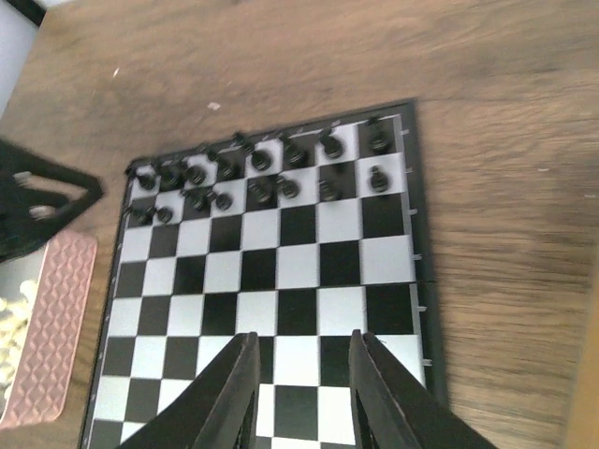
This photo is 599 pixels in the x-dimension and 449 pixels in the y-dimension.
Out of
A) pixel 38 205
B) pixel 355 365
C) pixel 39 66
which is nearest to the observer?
pixel 355 365

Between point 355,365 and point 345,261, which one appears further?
point 345,261

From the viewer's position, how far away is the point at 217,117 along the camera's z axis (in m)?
0.369

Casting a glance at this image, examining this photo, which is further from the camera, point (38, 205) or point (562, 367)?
point (38, 205)

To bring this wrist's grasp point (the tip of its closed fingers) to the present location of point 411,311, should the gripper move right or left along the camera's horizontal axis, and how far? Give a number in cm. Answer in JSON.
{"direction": "right", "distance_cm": 7.0}

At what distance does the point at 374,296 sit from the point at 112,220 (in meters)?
0.283

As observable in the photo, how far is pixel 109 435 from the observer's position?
0.915 ft

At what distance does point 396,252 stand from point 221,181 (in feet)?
0.530

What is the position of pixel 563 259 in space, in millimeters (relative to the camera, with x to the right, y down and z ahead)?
(163, 22, 221)

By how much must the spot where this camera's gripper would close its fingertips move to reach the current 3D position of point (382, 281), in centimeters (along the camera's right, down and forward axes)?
(5.4, 0.3, 14.6)

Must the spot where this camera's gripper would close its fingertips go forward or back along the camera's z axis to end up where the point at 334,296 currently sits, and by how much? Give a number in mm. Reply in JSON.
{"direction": "forward", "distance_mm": 154}

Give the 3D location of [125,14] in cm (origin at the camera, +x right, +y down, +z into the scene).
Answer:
(-23.7, -29.0, 49.8)

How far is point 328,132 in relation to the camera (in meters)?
0.265

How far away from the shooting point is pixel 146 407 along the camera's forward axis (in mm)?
275

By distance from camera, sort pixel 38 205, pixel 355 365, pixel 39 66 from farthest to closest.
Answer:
pixel 39 66
pixel 38 205
pixel 355 365

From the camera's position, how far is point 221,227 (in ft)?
0.991

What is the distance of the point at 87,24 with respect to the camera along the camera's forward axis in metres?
0.527

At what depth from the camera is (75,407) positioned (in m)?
0.318

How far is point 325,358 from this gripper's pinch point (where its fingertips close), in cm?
15.4

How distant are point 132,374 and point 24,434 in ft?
0.466

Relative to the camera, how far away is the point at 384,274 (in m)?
0.242

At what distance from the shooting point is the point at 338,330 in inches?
9.50

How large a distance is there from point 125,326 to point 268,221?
0.152 metres

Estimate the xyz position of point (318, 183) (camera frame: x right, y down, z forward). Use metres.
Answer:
(0.016, -0.031, 0.278)

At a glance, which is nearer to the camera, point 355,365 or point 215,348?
point 355,365

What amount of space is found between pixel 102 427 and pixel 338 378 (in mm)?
196

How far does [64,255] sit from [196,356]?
0.559 ft
